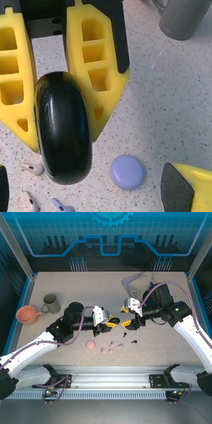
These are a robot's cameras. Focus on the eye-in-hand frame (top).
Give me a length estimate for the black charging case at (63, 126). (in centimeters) about 4.6 cm
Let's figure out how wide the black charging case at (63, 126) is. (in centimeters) about 2.0 cm
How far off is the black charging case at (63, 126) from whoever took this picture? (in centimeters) about 9.8 cm
